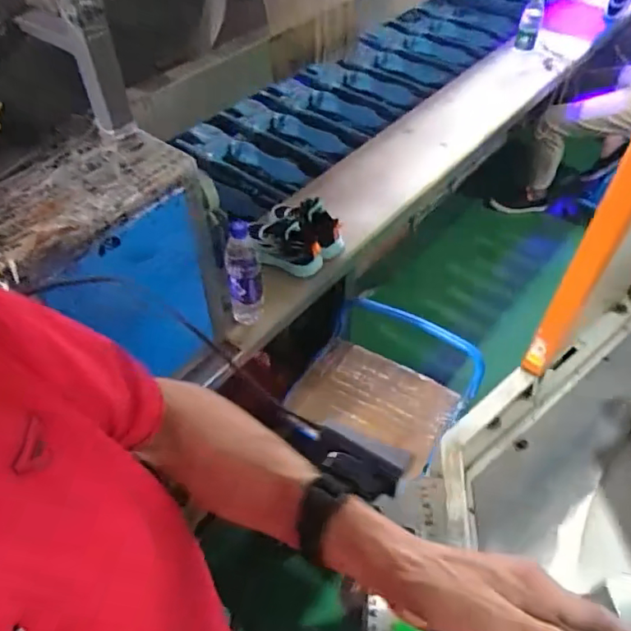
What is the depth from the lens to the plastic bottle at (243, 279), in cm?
101.3
